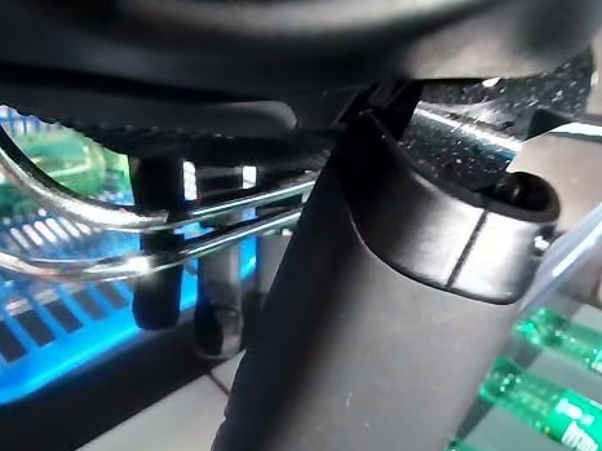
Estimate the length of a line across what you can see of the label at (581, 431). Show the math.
Actual size ≈ 5.2 cm
Opposite edges: (573, 448), (597, 404)
Size in the image = √((597 - 573)² + (448 - 404)²) = 50 px
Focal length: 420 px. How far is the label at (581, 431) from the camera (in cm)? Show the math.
Depth = focal length · actual size / size in the image = 420 · 5.2 / 50 = 43.7 cm
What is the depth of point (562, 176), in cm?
102.7
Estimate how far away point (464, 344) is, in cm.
6.5
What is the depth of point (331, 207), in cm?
6.6
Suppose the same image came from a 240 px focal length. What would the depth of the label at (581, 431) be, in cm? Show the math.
Depth = focal length · actual size / size in the image = 240 · 5.2 / 50 = 25.0 cm
